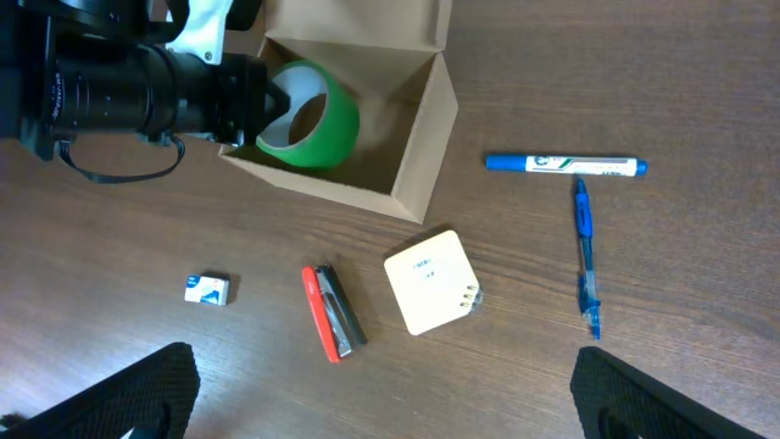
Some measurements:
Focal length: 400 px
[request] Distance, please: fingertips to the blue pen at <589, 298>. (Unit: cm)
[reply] 30.6
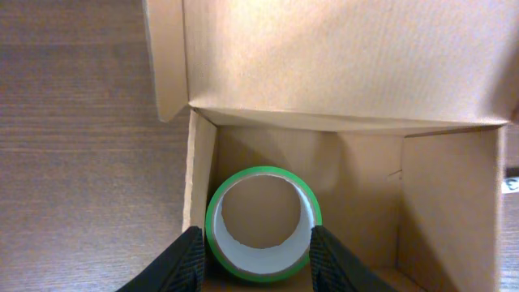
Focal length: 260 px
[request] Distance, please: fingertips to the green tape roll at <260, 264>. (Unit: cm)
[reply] 13.6
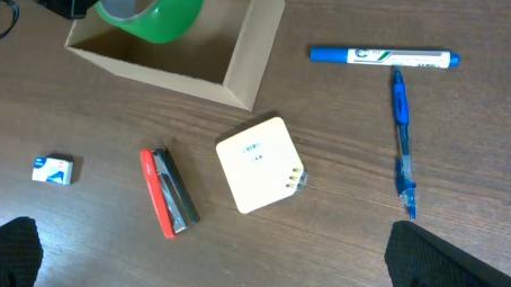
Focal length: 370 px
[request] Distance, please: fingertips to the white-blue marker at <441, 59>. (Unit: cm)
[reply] 34.3
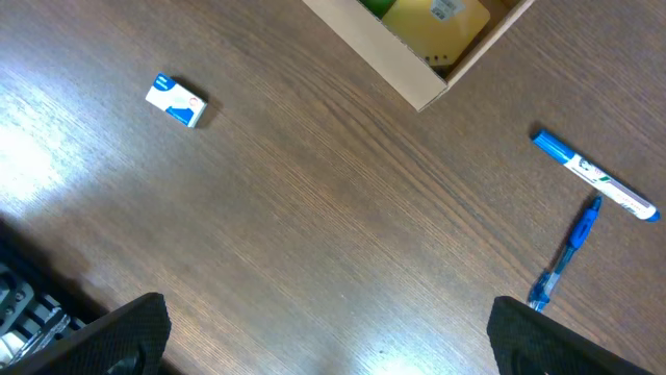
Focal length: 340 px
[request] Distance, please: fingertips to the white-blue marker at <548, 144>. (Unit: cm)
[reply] 31.6
